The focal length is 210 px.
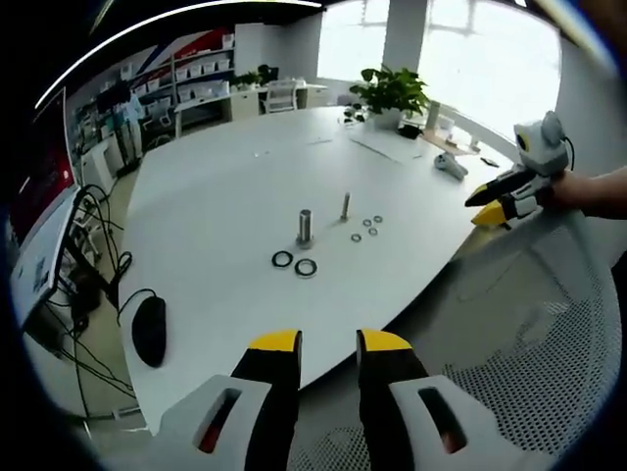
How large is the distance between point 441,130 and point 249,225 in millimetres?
1502

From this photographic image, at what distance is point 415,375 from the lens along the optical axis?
2.46 inches

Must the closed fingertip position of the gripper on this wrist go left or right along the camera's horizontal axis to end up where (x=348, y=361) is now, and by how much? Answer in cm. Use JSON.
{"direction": "right", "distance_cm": 3.3}

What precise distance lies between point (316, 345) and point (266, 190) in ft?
1.170

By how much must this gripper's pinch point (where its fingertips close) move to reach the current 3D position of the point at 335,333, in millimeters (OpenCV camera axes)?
(18, 74, 125)

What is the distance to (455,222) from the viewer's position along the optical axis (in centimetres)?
43.2

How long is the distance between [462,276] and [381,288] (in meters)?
0.161

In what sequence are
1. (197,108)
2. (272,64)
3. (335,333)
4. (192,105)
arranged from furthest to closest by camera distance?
(272,64), (197,108), (192,105), (335,333)

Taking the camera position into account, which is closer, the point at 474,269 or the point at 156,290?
the point at 156,290

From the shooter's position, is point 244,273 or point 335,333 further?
point 244,273

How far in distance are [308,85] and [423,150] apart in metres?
3.217

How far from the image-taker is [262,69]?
313.8 cm

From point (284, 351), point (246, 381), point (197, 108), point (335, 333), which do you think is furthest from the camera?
point (197, 108)

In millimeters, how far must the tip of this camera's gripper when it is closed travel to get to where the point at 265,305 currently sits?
172

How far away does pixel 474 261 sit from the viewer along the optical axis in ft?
1.012

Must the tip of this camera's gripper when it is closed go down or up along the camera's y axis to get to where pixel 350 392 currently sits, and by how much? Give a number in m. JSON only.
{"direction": "down", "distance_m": 0.135}

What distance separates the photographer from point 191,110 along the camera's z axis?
3.406 meters

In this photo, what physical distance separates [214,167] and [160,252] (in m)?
0.343

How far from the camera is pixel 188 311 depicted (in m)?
0.245

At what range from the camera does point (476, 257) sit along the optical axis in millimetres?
312

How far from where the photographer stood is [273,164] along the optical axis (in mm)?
562

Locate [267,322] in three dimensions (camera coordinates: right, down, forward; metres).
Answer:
(-0.075, 0.113, 0.253)

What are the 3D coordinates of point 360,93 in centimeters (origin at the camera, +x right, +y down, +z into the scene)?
(17.6, -70.0, 81.7)

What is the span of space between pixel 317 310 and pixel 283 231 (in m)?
0.165

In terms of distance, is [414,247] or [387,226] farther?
[387,226]

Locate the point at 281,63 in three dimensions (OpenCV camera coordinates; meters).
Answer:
(-1.186, -4.893, 4.170)

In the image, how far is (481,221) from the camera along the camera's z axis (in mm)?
209
